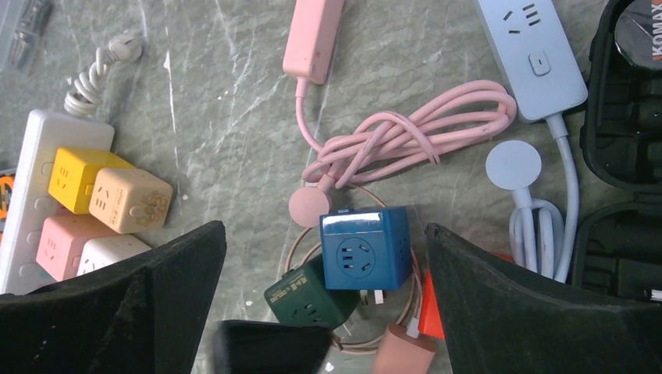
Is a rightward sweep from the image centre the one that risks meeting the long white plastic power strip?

no

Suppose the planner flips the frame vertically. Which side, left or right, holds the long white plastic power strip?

left

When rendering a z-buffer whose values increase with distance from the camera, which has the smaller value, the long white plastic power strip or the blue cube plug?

the blue cube plug

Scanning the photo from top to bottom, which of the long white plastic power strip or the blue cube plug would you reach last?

the blue cube plug

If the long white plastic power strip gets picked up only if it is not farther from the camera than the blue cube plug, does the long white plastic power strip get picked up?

no

